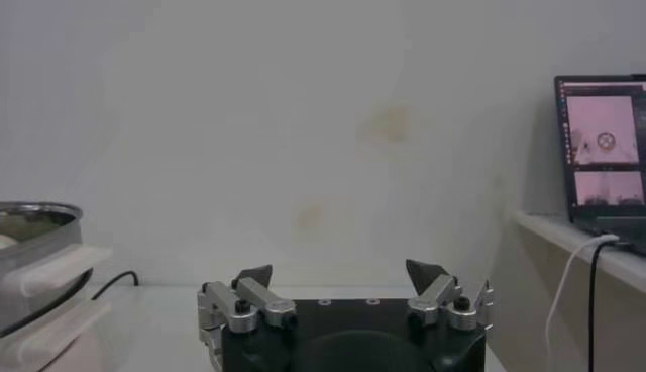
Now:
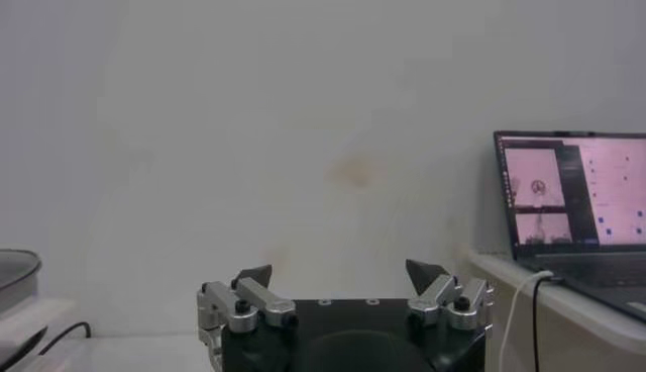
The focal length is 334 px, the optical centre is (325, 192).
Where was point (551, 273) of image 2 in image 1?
[616, 237]
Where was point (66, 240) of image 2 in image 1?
[110, 195]
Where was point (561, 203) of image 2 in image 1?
[634, 160]
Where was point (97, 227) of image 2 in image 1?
[137, 183]
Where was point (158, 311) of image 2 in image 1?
[197, 265]
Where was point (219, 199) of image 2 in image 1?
[251, 155]
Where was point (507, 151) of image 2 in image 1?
[569, 99]
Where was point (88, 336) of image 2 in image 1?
[136, 284]
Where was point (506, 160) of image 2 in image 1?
[567, 110]
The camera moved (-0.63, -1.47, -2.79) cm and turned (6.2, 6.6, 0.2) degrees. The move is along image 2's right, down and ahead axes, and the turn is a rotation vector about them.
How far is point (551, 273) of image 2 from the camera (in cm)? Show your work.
Match in image 1: (616, 237)
Lens distortion: small
With the camera's turn undone = (616, 237) rotated by (-6.2, -6.6, -0.2) degrees = (559, 268)
Shift in x = 559 - 551 = 8 px, too small to triangulate
Estimated depth ≈ 51.0 cm
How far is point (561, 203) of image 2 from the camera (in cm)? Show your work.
Match in image 1: (634, 160)
Lens distortion: small
With the camera's turn undone = (634, 160) rotated by (-6.2, -6.6, -0.2) degrees = (568, 197)
Shift in x = 568 - 561 = 7 px, too small to triangulate
Estimated depth ≈ 64.5 cm
